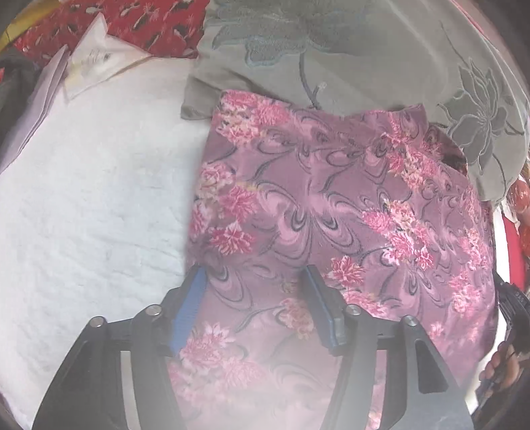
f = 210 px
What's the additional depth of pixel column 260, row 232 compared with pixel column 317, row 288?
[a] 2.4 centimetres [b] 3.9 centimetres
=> [a]
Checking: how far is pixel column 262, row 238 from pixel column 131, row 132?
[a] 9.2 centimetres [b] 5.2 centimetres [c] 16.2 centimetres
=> [c]
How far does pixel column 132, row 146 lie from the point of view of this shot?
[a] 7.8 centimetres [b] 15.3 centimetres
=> [b]
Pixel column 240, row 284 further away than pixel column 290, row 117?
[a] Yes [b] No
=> [b]
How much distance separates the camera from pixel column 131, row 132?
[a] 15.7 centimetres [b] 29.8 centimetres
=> [a]
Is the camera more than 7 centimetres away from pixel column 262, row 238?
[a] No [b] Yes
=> [b]
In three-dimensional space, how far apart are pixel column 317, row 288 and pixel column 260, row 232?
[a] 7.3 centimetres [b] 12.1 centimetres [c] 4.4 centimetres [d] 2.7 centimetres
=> [c]
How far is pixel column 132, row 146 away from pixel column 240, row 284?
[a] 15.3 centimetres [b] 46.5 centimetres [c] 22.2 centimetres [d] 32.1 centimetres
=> [a]
